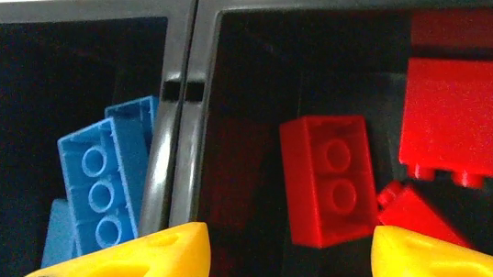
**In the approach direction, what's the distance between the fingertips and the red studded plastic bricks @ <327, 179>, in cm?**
4.6cm

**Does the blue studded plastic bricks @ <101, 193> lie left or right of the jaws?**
Left

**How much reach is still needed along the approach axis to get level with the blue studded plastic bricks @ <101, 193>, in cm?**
5.9cm

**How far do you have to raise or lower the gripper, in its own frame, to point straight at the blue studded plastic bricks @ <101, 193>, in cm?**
3.2cm down

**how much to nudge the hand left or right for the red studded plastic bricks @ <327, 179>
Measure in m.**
0.014m right

